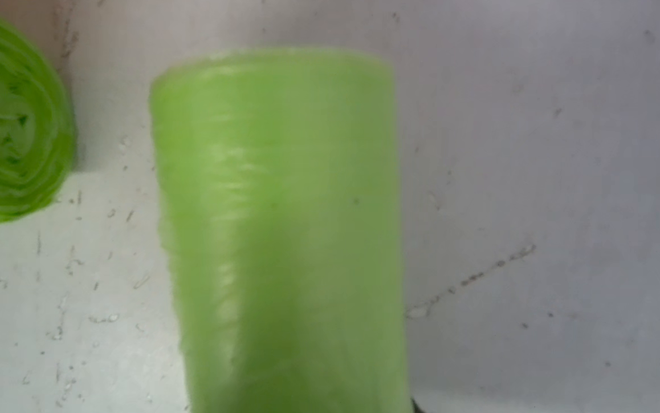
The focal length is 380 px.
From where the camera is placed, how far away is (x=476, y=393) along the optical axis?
11.9 centimetres

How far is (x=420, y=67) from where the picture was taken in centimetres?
10.7

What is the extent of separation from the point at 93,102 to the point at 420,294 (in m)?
0.11

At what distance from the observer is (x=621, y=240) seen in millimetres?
111

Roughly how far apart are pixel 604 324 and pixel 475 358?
0.04 meters

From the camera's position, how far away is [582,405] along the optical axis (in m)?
0.12

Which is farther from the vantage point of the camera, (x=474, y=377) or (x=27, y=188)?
(x=474, y=377)

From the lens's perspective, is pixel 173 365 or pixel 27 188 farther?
pixel 173 365

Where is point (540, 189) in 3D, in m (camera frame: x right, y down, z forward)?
(0.057, -0.004, 0.110)

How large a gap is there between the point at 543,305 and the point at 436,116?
0.06 meters

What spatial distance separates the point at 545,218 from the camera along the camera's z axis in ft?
0.36

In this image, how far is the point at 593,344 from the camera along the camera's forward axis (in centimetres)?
11.6

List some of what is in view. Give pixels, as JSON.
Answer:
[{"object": "green roll", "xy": [276, 231]}]

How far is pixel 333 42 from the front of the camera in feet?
0.35

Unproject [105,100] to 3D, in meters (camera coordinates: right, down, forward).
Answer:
(-0.068, -0.030, 0.111)

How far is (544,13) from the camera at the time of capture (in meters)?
0.10

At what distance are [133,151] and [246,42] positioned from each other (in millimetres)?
46
